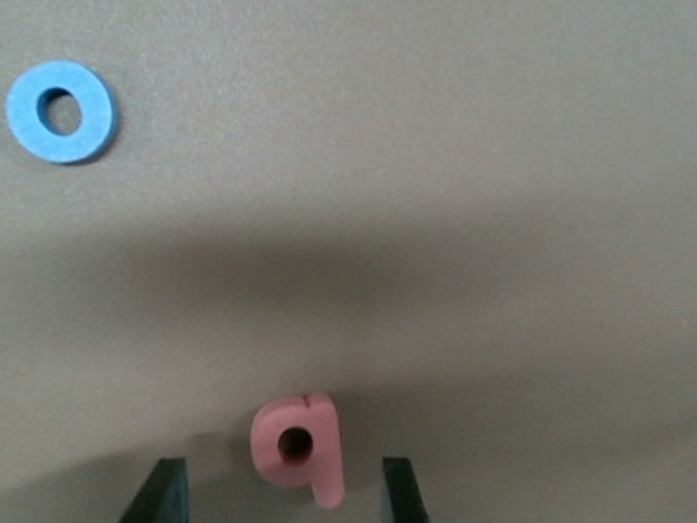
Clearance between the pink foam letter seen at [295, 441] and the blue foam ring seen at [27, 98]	8 cm
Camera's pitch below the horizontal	75°
